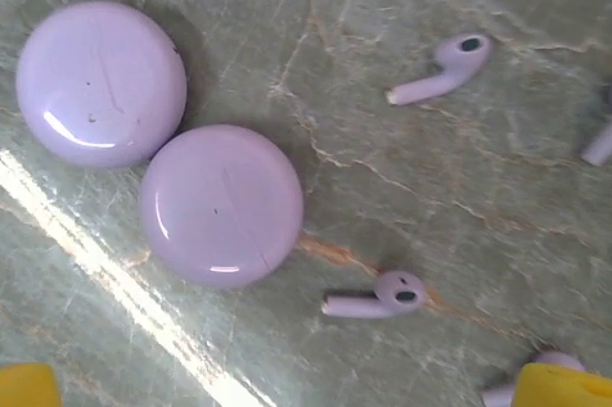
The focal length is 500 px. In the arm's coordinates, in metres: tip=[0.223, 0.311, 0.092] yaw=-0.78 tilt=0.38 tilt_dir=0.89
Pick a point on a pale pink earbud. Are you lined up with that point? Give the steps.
Pale pink earbud: at (460, 54)
Where the gripper would land: (294, 287)
Offset right in the picture ≈ 0.048 m
Offset up in the picture ≈ 0.073 m
Picture right, in the arm's axes = (cos(yaw), sin(yaw)) = (cos(-0.78), sin(-0.78)) = (0.711, -0.703)
Picture up, in the arm's axes = (-sin(yaw), cos(yaw)) = (0.703, 0.711)
Move = offset right × picture right + offset up × picture up = 0.048 × (0.711, -0.703) + 0.073 × (0.703, 0.711) = (0.085, 0.018) m
New position = tip + move = (0.223, 0.311) + (0.085, 0.018) = (0.308, 0.329) m
Distance to move = √(0.085² + 0.018²) = 0.087 m
Lined up (within 0.02 m)? 0.087 ≥ 0.02, so no
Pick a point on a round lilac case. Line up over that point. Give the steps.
Round lilac case: at (220, 191)
Where the gripper would land: (294, 287)
Offset right in the picture ≈ -0.021 m
Offset up in the picture ≈ 0.033 m
Picture right, in the arm's axes = (cos(yaw), sin(yaw)) = (cos(-0.78), sin(-0.78)) = (0.711, -0.703)
Picture up, in the arm's axes = (-sin(yaw), cos(yaw)) = (0.703, 0.711)
Move = offset right × picture right + offset up × picture up = -0.021 × (0.711, -0.703) + 0.033 × (0.703, 0.711) = (0.008, 0.038) m
New position = tip + move = (0.223, 0.311) + (0.008, 0.038) = (0.231, 0.349) m
Distance to move = √(0.008² + 0.038²) = 0.039 m
Lined up before moving (within 0.02 m)? 0.039 ≥ 0.02, so no
